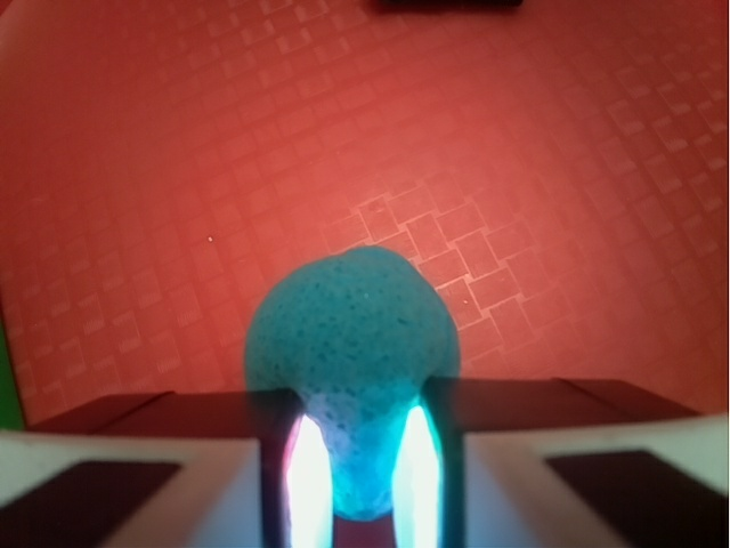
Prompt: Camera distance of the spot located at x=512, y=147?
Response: 8.8 cm.

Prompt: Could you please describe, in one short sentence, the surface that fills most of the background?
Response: It is a red surface with a slight sheen.

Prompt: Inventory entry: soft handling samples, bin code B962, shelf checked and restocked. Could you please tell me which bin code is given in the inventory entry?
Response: Bin code B962.

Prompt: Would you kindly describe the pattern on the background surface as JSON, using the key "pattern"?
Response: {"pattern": "basket weave"}

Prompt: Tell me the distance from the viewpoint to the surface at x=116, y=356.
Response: 8.9 cm.

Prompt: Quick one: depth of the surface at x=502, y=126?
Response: 8.9 cm.

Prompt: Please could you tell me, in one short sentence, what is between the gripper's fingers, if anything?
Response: A rounded, teal, speckled object that looks like foam is between the gripper's fingers.

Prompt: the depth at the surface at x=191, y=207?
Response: 9.4 cm.

